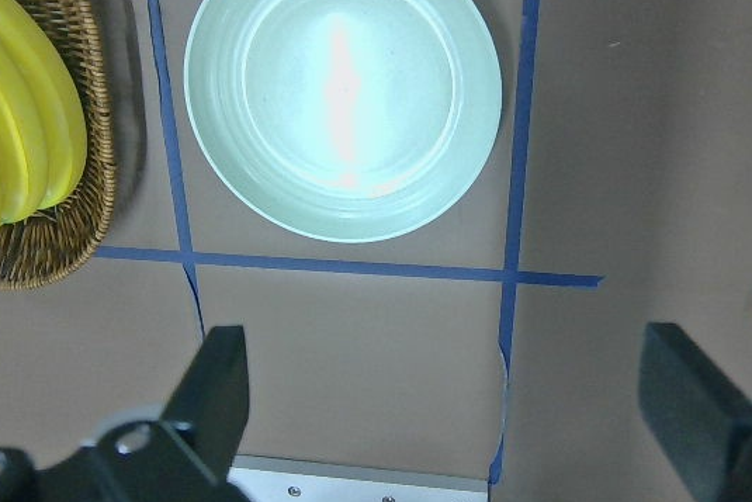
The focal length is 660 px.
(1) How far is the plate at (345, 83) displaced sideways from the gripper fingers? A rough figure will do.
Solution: My estimate is 5 cm left.
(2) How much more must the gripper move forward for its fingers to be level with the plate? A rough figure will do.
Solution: Around 27 cm to go.
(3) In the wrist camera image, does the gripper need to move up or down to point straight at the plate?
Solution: Direction: up.
